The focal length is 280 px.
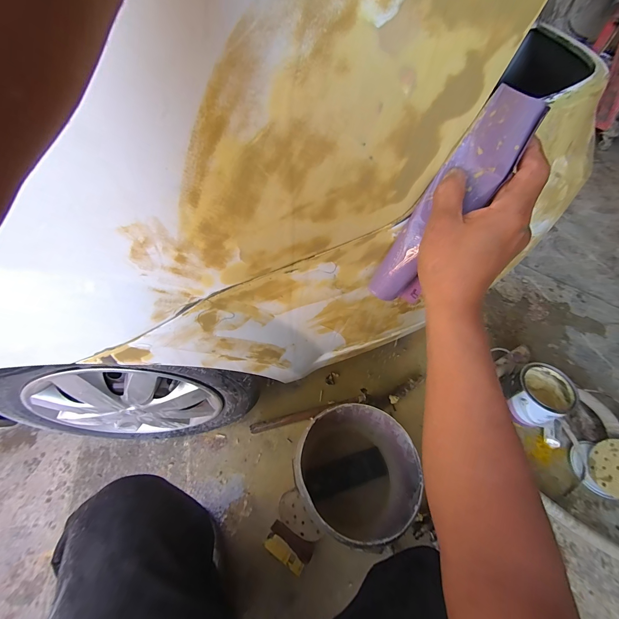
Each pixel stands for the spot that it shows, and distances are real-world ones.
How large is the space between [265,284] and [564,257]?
162.7 centimetres

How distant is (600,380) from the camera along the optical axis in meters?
0.99

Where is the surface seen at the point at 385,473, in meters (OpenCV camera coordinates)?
(0.200, 0.434, 0.745)

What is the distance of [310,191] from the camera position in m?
0.26

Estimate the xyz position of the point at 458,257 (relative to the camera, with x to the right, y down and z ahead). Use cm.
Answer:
(13.0, -4.6, 24.4)

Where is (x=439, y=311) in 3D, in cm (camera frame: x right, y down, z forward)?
(12.1, 0.2, 26.1)

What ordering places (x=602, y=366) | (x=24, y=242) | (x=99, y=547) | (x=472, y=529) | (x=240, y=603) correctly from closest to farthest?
(x=472, y=529)
(x=24, y=242)
(x=99, y=547)
(x=240, y=603)
(x=602, y=366)

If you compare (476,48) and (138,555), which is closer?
(476,48)

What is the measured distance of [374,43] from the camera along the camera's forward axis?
0.19 m

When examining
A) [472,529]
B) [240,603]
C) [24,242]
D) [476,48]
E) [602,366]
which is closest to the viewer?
[476,48]

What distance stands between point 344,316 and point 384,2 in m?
0.36

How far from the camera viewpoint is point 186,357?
400mm

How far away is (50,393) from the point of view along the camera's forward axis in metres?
0.56

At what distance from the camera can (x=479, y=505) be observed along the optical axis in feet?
0.79

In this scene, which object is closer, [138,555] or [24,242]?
[24,242]

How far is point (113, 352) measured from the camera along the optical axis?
356mm

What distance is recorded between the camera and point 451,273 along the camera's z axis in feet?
0.82

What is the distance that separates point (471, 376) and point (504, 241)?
4.74 inches

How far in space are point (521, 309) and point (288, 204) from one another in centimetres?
125.4

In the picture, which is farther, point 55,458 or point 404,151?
point 55,458

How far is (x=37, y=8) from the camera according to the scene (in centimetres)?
7.3

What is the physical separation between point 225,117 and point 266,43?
0.05 m

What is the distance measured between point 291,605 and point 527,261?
1563 millimetres
